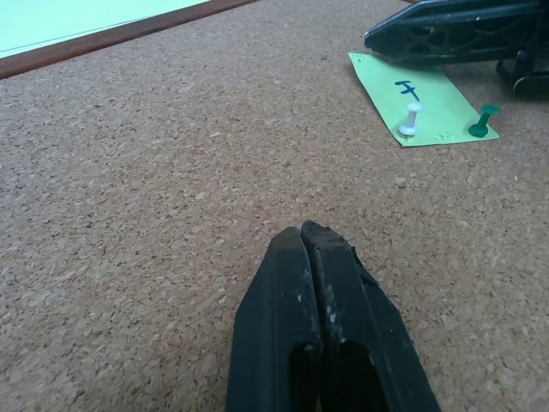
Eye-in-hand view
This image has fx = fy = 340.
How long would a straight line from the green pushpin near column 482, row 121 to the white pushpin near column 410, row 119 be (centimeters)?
3.4 cm
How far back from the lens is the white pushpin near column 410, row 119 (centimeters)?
14.4 cm
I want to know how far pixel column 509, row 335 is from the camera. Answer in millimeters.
91 mm
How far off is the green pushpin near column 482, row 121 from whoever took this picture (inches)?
5.8 in
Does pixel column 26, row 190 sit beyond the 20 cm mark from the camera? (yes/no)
No
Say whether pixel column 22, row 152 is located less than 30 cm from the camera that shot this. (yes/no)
Yes
